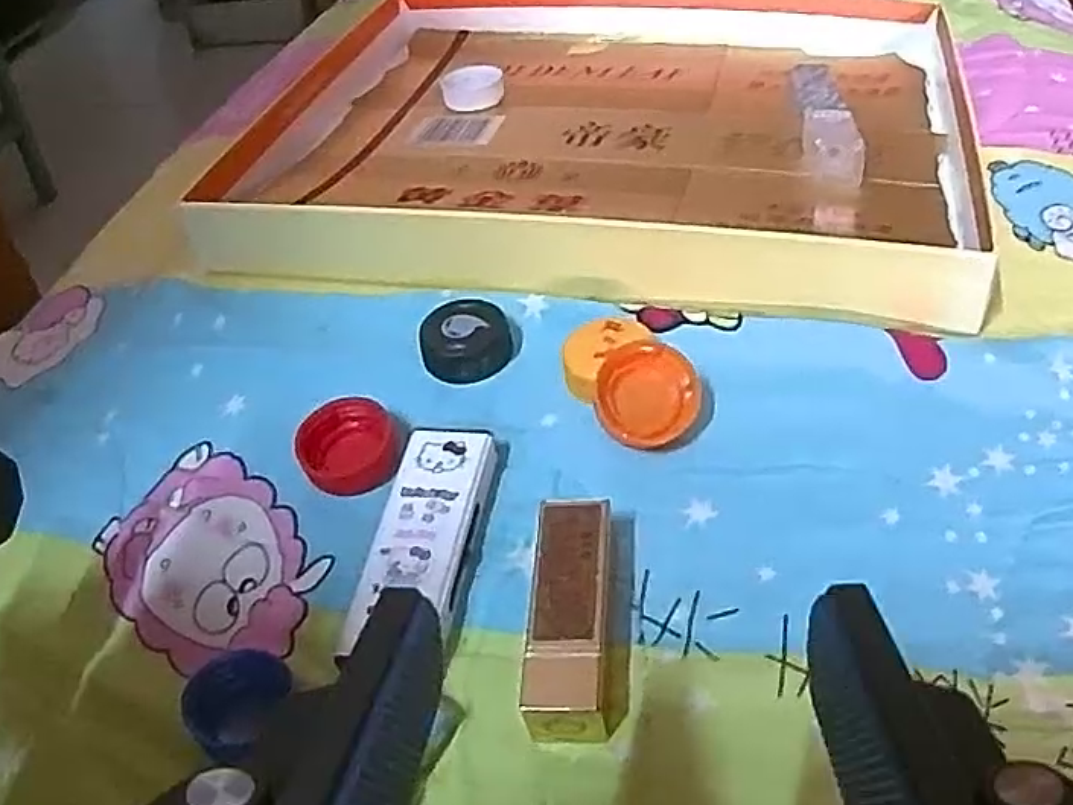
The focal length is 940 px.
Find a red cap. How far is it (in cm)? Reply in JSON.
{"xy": [349, 443], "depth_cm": 27.6}
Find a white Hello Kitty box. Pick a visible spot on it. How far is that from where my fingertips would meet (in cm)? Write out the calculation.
Where the fingertips would meet: pixel (641, 625), depth ≈ 12.9 cm
White Hello Kitty box: pixel (433, 524), depth ≈ 24.3 cm
Forward = object depth − fingertip depth = 24.3 − 12.9 = 11.4 cm
Right of the fingertips ≈ -5.4 cm
Down from the fingertips ≈ 0.5 cm
Total distance = √(forward² + right² + down²) = √(11.4² + (-5.4)² + 0.5²) = 12.6 cm
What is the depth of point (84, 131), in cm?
173.5
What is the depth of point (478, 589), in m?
0.24
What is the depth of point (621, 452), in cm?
27.3
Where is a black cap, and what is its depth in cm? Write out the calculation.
Location: (471, 341)
Opposite edges: (419, 343), (521, 343)
Size in the image = 521 − 419 = 102 px
Physical size ≈ 3.3 cm
Distance from the camera = focal length × physical size / size in the image = 940 × 3.3 / 102 = 30.4 cm
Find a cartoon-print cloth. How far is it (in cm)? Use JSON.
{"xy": [947, 402], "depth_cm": 27.9}
